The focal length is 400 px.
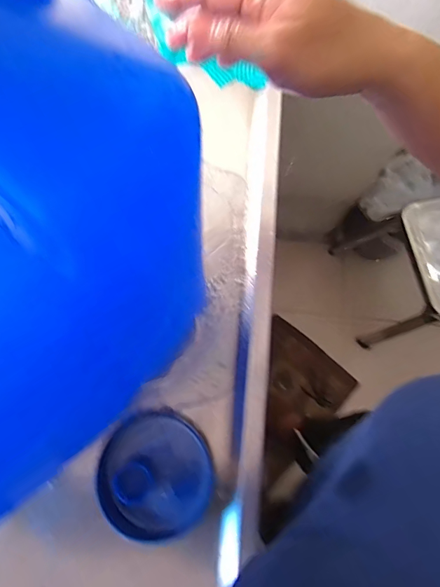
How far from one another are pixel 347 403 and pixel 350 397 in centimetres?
2.4

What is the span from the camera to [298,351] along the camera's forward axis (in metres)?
1.353

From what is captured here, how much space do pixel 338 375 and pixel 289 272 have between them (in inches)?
14.46

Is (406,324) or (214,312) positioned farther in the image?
(406,324)

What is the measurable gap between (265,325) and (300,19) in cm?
32.7

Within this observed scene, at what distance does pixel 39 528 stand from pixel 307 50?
50.8 centimetres

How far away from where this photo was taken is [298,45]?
0.214m

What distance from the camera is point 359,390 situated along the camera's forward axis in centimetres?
134.1

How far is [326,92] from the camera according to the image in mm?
237

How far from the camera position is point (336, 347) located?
137.0 centimetres

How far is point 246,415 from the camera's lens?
461 mm

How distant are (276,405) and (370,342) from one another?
1.229 ft

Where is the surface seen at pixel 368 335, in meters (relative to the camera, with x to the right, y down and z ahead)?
(0.486, 0.133, 1.357)

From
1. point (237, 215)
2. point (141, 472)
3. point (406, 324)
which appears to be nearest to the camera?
point (141, 472)

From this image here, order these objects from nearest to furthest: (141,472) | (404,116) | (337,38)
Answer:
(337,38) → (404,116) → (141,472)

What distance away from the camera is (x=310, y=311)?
137.8cm

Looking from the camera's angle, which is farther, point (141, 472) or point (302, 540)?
point (141, 472)

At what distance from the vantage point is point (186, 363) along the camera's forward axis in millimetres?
476

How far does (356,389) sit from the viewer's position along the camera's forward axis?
134.4cm

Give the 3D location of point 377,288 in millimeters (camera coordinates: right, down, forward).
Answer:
(518, -23, 1349)

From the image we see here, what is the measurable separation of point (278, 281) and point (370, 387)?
0.441 meters

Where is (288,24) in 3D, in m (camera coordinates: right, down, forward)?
(0.038, -0.151, 0.212)
